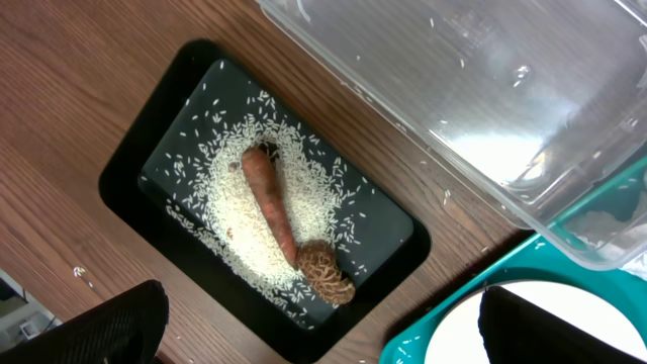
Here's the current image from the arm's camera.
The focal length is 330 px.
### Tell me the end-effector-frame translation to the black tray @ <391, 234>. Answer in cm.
6 cm right, 11 cm down, 19 cm forward

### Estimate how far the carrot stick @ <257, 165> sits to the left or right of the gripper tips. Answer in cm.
6 cm left

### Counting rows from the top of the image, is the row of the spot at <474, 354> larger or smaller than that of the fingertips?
larger

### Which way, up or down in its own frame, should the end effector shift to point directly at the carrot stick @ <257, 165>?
down

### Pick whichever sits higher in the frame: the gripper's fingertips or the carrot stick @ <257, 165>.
the carrot stick @ <257, 165>

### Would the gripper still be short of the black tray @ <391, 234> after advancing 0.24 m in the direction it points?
no

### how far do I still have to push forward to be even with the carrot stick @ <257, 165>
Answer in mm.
~200 mm

